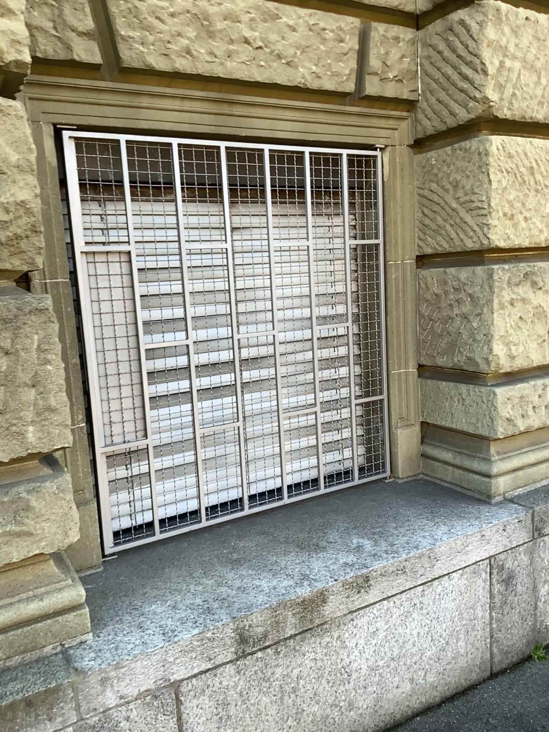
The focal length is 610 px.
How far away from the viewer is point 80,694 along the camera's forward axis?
1605 mm

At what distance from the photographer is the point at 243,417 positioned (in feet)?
8.48

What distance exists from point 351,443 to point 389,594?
36.6 inches

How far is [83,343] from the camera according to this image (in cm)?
211

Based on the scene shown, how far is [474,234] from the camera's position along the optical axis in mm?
2492

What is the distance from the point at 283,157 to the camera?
256 centimetres

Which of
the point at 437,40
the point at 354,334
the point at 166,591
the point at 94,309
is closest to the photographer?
the point at 166,591

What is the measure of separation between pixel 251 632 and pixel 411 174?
6.54ft

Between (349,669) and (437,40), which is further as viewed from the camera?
(437,40)

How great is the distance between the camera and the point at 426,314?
2.74 metres

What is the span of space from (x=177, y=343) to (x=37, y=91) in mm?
1014

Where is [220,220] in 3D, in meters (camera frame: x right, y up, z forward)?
(-0.22, 0.57, 2.52)

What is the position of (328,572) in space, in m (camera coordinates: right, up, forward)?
(0.19, -0.72, 2.03)

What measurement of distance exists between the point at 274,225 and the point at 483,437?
4.19 ft

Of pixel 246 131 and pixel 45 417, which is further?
pixel 246 131

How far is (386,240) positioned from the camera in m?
2.80

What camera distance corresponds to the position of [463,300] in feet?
8.42

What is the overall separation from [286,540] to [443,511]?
674 millimetres

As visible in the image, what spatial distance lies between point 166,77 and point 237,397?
49.7 inches

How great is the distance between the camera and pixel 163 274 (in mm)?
2408

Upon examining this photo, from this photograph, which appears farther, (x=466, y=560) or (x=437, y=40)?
(x=437, y=40)

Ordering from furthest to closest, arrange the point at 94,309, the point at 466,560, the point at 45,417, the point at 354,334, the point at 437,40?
the point at 354,334 → the point at 437,40 → the point at 466,560 → the point at 94,309 → the point at 45,417

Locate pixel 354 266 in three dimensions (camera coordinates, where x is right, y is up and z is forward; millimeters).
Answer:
(380, 431, 2838)
